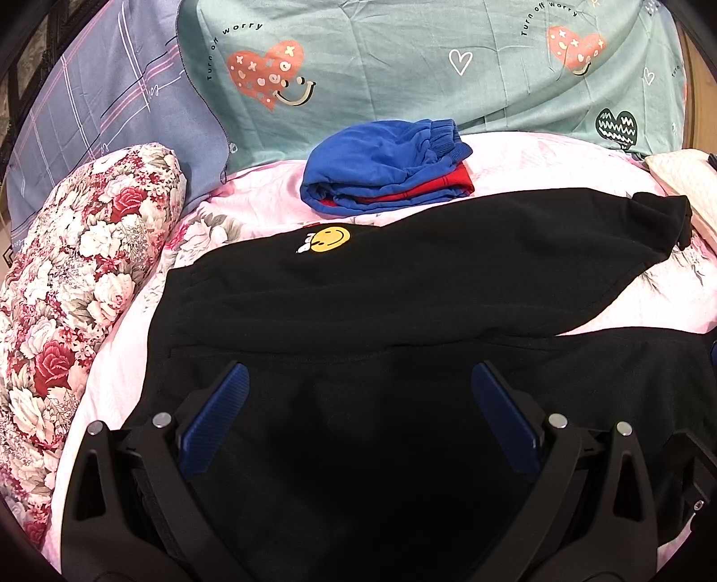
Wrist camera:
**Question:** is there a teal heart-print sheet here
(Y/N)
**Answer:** Y

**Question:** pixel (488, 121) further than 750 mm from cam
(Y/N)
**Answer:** N

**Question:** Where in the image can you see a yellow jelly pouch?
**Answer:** not in the image

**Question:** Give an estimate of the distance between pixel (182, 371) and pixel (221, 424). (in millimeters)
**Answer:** ~149 mm

